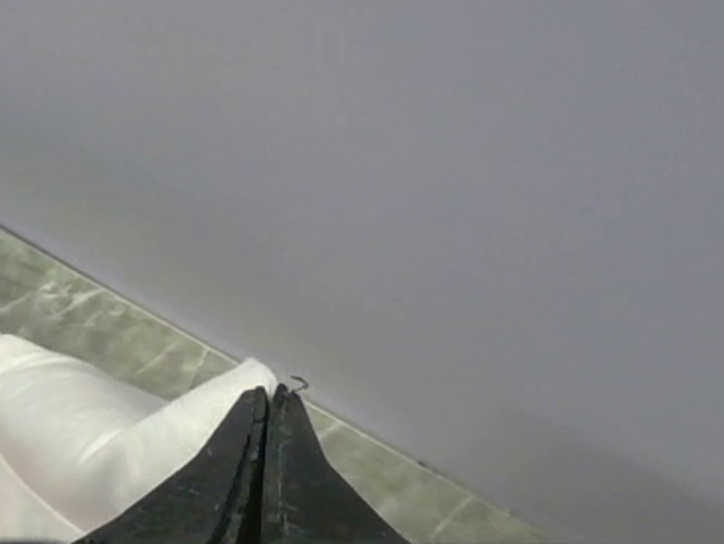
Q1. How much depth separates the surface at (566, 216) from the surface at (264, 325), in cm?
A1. 17.9 cm

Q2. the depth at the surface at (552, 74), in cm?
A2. 18.7 cm

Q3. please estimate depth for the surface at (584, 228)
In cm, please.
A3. 22.1 cm

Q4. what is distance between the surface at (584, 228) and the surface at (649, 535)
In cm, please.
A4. 18.9 cm

